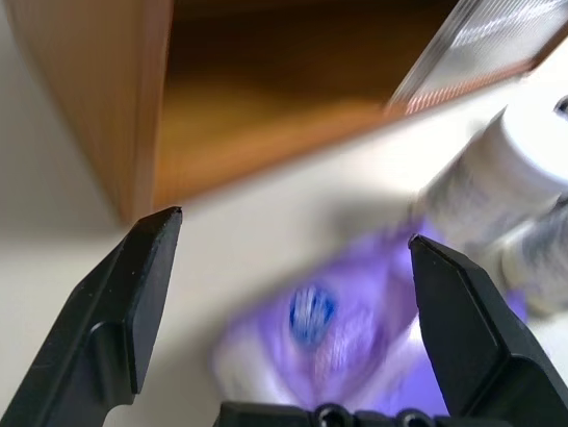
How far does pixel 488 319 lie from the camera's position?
0.077m

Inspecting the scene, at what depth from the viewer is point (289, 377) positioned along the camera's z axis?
0.160 meters

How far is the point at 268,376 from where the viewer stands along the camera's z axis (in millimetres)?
157

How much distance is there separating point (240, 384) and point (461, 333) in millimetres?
99

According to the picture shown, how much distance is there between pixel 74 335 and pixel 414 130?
1.027 ft

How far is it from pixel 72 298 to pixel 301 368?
0.364 ft

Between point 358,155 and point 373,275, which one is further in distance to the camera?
point 358,155

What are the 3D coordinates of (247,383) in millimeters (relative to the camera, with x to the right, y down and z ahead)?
(-14, 65, 157)

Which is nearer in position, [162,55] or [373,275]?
[162,55]

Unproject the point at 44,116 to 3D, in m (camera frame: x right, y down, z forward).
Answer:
(-0.145, -0.059, 0.242)

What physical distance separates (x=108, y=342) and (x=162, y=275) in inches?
0.95

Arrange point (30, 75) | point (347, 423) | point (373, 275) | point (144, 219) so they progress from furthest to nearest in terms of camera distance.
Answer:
1. point (30, 75)
2. point (373, 275)
3. point (144, 219)
4. point (347, 423)

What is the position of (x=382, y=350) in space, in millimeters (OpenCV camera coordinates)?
(40, 56, 171)

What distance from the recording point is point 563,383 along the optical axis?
0.067 metres

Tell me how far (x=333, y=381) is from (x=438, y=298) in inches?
3.27

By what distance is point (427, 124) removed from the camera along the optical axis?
0.341 metres

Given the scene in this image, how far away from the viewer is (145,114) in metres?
0.147

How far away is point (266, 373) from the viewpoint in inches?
6.20

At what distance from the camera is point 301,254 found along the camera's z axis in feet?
0.776

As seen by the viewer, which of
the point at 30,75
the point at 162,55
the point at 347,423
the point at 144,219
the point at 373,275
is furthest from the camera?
the point at 30,75

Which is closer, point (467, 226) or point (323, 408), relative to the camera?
point (323, 408)

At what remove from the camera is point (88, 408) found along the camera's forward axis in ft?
0.218

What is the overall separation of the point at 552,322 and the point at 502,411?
0.234 meters
